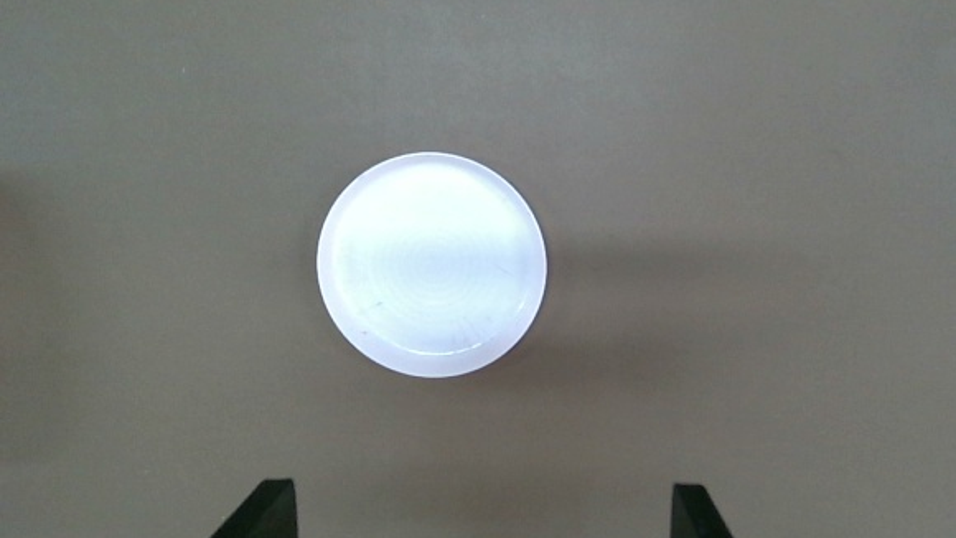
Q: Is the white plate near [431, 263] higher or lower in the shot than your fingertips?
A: Higher.
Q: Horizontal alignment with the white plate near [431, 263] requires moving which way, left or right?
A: Left.
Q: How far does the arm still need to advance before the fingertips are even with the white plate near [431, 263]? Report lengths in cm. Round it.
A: 37cm.
